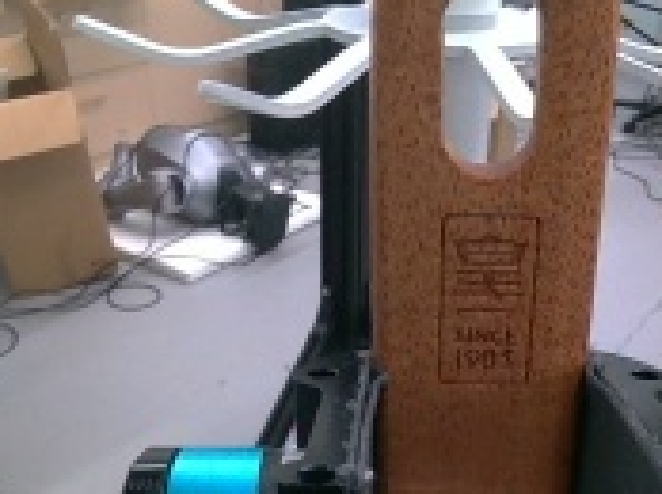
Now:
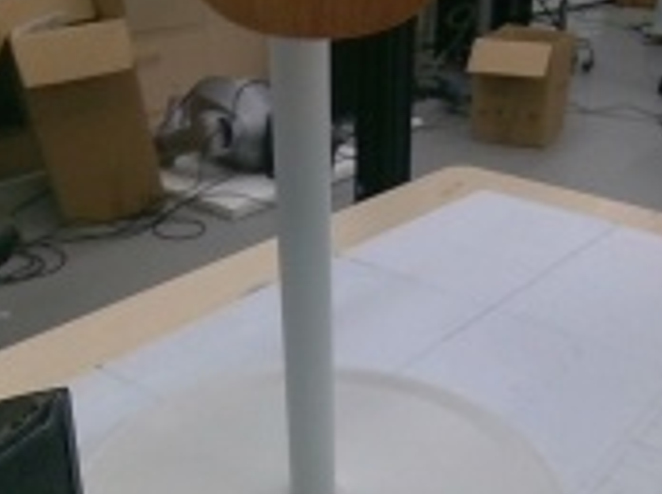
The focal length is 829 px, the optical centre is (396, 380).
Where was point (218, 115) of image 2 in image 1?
[169, 173]
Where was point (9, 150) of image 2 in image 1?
out of view
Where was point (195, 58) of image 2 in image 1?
[142, 100]
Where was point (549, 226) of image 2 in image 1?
out of view
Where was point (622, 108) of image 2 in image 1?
hidden
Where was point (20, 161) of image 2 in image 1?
out of view
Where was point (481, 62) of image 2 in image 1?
hidden
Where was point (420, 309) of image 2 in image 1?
out of view
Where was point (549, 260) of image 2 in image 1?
out of view
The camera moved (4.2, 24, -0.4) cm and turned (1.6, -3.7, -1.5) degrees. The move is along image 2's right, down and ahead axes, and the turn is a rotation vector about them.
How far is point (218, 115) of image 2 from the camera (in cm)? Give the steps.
In image 1: (169, 173)
Lens distortion: small
Corrected for the turn = (169, 173) rotated by (-1.6, 3.7, 1.5) degrees = (232, 195)
Shift in y = 195 - 115 = 80 px
Pixels from centre = 195 - 380 = -185 px
Depth = (focal length * move down - pixels from centre * move ahead) / shift = (829 * 24 - (-185) * (-0.4)) / 80 = (19896 - 74) / 80 = 19822 / 80 = 247.8 cm
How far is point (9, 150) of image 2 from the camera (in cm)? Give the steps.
In image 1: out of view, so can't triangulate
Depth ~ 260.7 cm
